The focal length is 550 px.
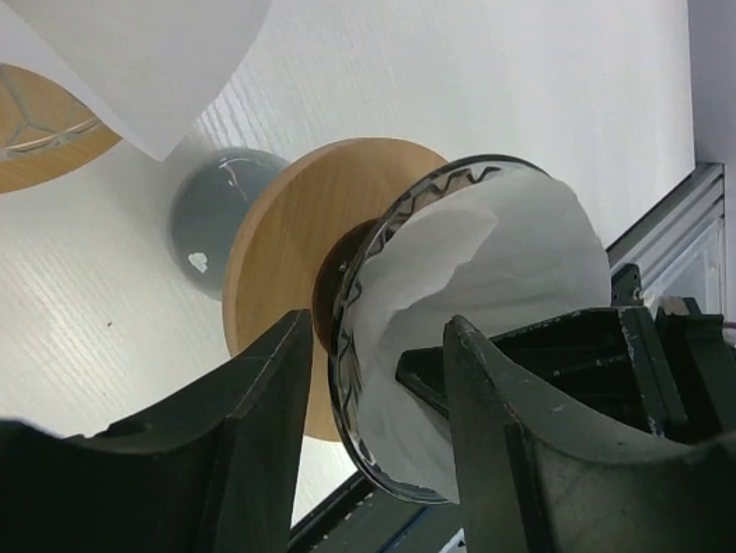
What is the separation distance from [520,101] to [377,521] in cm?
36.2

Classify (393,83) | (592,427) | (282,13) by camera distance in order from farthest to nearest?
(393,83) > (282,13) > (592,427)

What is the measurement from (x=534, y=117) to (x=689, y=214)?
0.323 metres

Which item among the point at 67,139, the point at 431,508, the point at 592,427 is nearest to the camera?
the point at 592,427

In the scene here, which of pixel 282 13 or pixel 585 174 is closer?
pixel 282 13

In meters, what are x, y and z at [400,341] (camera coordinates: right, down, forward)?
(0.011, 0.022, 0.183)

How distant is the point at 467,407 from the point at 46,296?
0.796ft

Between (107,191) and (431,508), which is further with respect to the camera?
(431,508)

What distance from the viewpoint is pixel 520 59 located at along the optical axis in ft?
1.408

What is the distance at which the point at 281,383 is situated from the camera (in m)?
0.108

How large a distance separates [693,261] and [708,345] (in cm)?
61.7

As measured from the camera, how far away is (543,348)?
0.188 m

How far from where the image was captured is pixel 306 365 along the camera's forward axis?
0.471 feet

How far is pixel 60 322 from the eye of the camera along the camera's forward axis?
0.916 ft

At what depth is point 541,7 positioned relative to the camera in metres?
0.429

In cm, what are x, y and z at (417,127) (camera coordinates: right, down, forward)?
(3.5, -10.5, 38.3)

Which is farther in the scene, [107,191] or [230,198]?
[230,198]

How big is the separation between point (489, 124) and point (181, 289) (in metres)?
0.264

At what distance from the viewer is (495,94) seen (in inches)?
16.59

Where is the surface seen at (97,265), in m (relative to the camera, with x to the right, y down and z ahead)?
(-0.140, -0.006, 0.283)

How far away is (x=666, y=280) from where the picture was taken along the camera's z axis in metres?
0.655

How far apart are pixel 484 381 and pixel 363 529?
0.396 m

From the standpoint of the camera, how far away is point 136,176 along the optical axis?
283 mm
